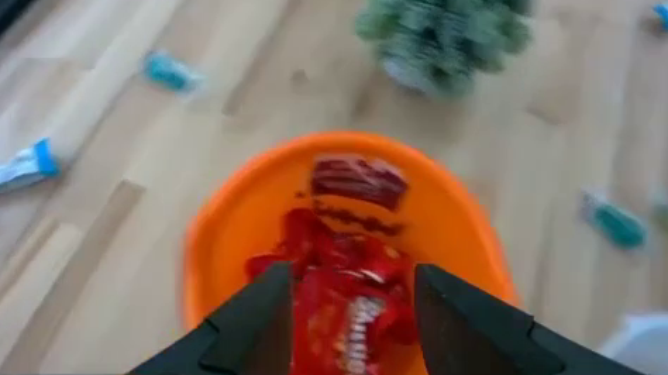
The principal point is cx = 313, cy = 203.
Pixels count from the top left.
- Could you work out the 3D offset from the gripper's fingertips to the small teal candy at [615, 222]? Three numbers please, in cm, along the camera axes: x right, y up, z backward.
= (25.1, 0.3, -28.3)
